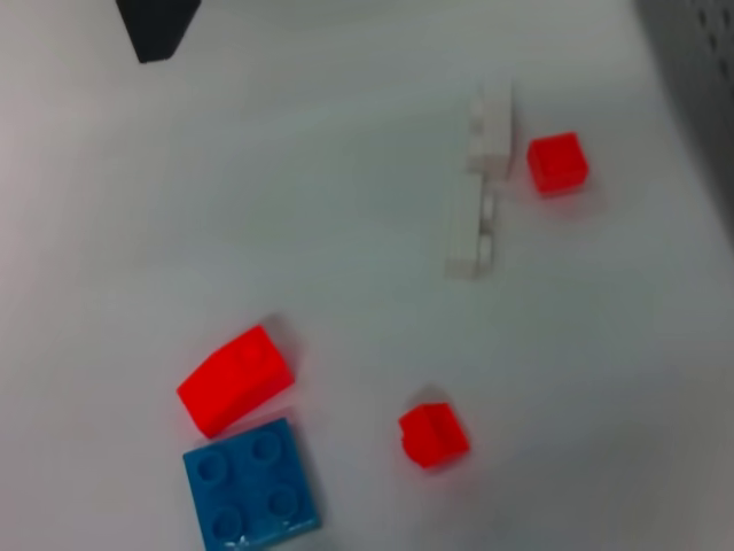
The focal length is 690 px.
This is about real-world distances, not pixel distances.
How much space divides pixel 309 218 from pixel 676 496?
140 mm

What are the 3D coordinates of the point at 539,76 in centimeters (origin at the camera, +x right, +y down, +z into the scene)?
(6.1, -7.6, 25.9)

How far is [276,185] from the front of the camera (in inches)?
9.60

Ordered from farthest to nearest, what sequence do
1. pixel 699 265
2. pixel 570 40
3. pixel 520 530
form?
pixel 570 40, pixel 699 265, pixel 520 530

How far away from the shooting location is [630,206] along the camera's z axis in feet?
0.77

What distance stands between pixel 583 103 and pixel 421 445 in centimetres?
14.0

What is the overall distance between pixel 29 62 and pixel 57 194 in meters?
0.07

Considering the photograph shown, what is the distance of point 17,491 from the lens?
0.20m

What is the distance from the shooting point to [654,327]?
0.709ft

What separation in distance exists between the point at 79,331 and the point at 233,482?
0.07 metres

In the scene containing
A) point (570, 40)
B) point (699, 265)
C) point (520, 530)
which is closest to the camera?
point (520, 530)

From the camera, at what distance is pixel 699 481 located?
7.73 inches

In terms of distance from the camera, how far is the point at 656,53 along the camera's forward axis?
24.4cm

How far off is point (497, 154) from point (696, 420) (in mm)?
102

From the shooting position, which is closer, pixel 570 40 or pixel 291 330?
pixel 291 330

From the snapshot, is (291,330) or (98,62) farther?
(98,62)

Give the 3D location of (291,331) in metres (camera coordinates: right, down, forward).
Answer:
(-0.026, 0.016, 0.220)

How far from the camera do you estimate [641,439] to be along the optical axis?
202mm

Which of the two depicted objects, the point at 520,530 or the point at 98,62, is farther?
the point at 98,62

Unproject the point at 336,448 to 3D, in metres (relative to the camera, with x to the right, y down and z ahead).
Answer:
(-0.011, 0.049, 0.204)

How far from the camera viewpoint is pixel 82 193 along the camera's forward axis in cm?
24.6

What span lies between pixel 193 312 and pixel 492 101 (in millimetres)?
128

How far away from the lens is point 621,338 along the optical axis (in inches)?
8.47
